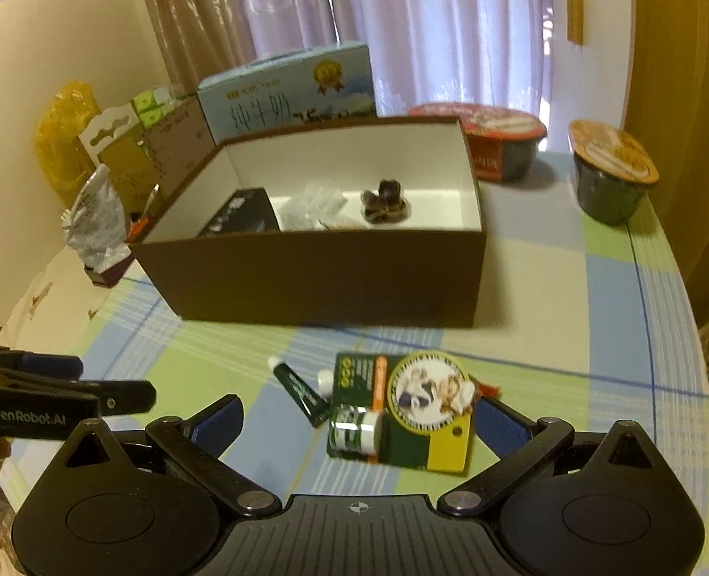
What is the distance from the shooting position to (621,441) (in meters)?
0.065

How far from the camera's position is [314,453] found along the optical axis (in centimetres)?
25.5

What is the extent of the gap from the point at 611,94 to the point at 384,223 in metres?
0.541

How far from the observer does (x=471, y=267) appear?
0.255 metres

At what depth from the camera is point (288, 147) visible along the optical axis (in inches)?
18.06

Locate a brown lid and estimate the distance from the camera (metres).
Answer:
[611,148], 0.355 metres

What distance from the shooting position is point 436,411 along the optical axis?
0.242 metres

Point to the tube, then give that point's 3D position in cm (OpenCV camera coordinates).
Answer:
(298, 388), at (-4.8, 8.5, 29.0)

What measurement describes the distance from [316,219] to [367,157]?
4.32 inches

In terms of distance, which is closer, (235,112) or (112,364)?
(112,364)

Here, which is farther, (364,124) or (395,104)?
(395,104)

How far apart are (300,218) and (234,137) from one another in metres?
0.166

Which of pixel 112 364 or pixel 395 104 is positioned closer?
pixel 112 364

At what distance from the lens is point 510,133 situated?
0.400 m

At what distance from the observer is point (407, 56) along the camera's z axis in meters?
1.152

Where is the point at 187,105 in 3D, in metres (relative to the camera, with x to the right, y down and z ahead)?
(-0.641, -0.716, 1.119)

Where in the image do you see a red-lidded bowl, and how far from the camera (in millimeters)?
(496, 138), 400 millimeters

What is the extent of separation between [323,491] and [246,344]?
173 millimetres

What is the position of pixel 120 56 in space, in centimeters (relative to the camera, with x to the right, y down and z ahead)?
(-119.5, -121.8, 121.0)

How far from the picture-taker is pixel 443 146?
42.0cm
